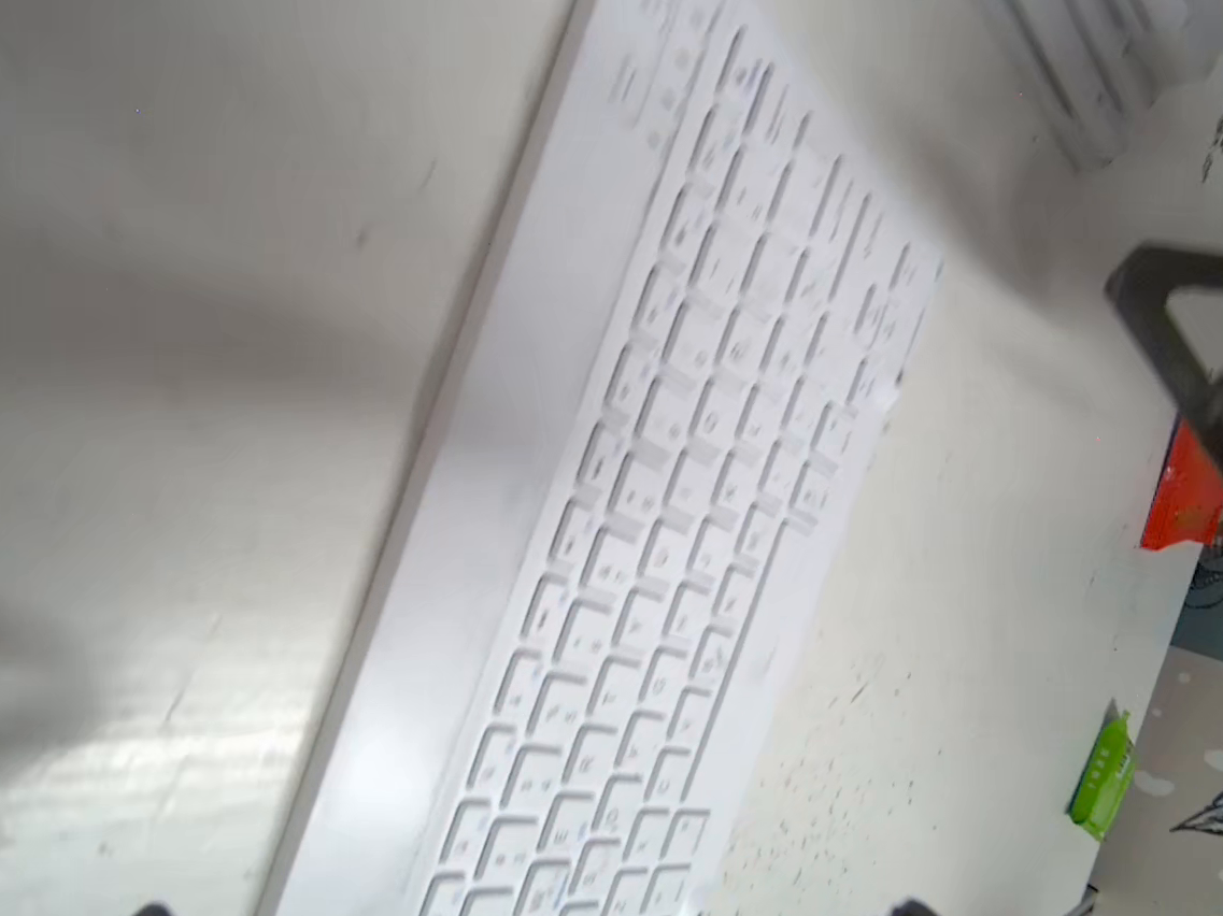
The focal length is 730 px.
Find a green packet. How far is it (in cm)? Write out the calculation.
Position in the image: (1109, 770)
Opposite edges: (1085, 830), (1128, 722)
Size in pixels = √((1128 - 1085)² + (830 - 722)²) = 116 px
Real size ≈ 7.7 cm
Depth = focal length × real size / size in pixels = 730 × 7.7 / 116 = 48.5 cm
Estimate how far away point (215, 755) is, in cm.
12.9
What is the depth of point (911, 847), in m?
0.344
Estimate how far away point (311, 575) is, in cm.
13.1
